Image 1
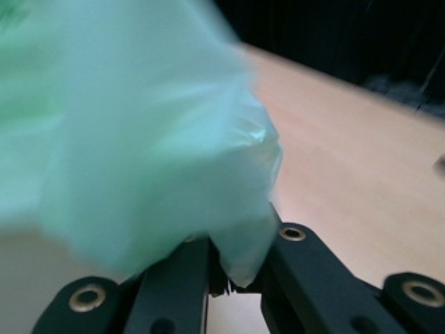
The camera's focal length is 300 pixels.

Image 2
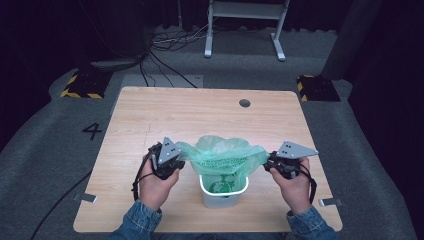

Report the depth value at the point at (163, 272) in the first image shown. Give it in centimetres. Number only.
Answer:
6.3
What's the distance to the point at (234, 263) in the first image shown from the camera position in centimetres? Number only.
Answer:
7.4
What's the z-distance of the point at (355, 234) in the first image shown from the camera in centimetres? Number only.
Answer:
27.9
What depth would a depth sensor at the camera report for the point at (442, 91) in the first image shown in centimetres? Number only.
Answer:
187.9
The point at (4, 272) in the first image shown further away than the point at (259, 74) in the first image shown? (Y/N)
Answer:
N
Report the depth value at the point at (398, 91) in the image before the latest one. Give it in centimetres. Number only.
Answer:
198.7
